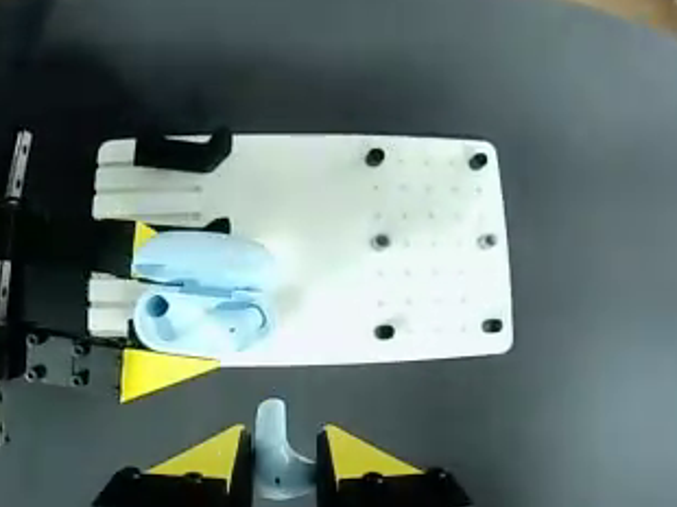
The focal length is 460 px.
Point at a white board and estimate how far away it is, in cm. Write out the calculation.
Pixel: (392, 250)
Opposite edges: (299, 137), (304, 364)
Apparent span = sqrt((304 - 299)**2 + (364 - 137)**2) = 227 px
Real span ~ 15.6 cm
Depth = focal length * real span / apparent span = 460 * 15.6 / 227 = 31.6 cm
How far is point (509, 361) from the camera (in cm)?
31.3
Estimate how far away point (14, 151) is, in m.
0.16
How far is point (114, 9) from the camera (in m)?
0.34
